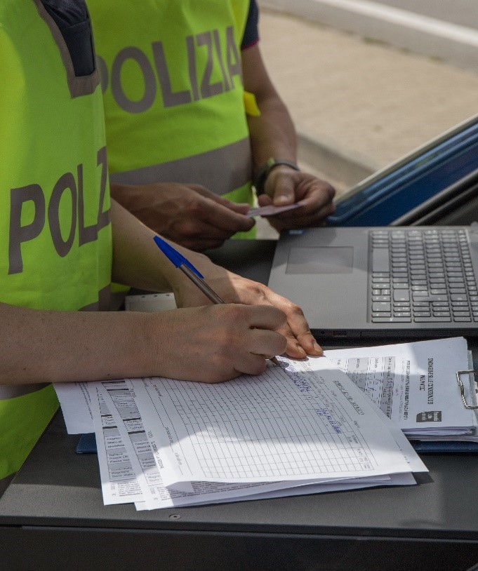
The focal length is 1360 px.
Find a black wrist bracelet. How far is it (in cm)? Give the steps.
Pixel: (267, 170)
Endpoints: (254, 184), (290, 160)
Size in the image = √((290 - 254)² + (184 - 160)²) = 43 px
True size ≈ 5.2 cm
Distance from the camera = focal length × true size / size in the image = 1360 × 5.2 / 43 = 164.5 cm
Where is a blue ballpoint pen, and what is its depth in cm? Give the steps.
Pixel: (191, 273)
Endpoints: (156, 236), (278, 365)
Size in the image = √((278 - 156)² + (365 - 236)²) = 178 px
True size ≈ 16.3 cm
Distance from the camera = focal length × true size / size in the image = 1360 × 16.3 / 178 = 124.5 cm
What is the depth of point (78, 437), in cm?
110.6
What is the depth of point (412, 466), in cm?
104.8
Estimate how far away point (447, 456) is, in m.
1.072
